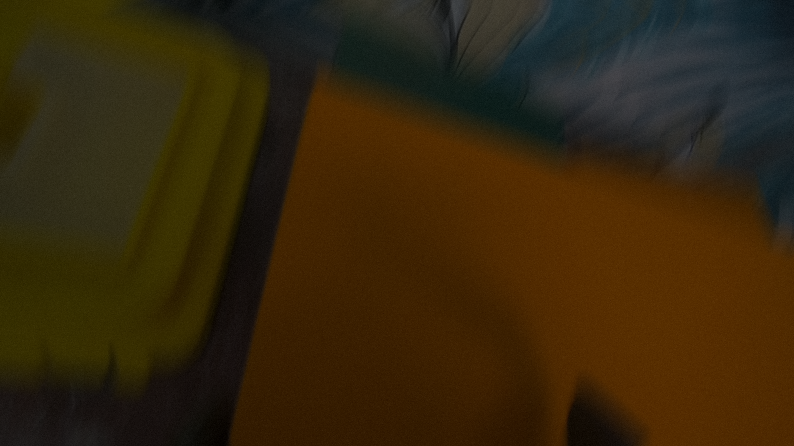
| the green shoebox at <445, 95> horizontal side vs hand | right |
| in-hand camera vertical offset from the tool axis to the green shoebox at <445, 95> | up 8 millimetres |
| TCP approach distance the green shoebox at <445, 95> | 291 millimetres |
